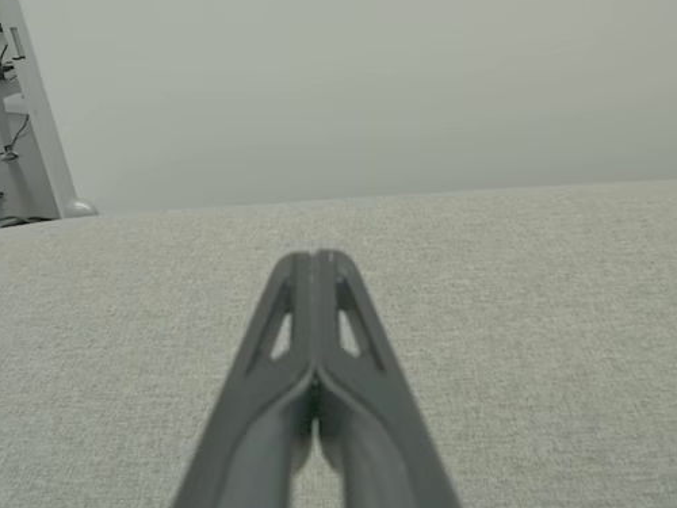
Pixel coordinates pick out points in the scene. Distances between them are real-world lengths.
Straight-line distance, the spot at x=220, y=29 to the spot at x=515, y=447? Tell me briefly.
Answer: Somewhere around 530 mm.
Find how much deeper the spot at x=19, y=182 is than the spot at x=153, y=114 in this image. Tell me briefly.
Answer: Estimated 816 mm.
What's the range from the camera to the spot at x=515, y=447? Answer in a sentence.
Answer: I'd say 275 mm.
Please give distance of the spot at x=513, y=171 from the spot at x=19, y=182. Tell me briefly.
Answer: roughly 1265 mm
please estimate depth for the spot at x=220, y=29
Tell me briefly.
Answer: Around 661 mm.
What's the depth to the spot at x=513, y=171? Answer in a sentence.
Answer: Its depth is about 718 mm.
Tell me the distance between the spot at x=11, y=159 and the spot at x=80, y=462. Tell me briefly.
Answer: approx 1615 mm
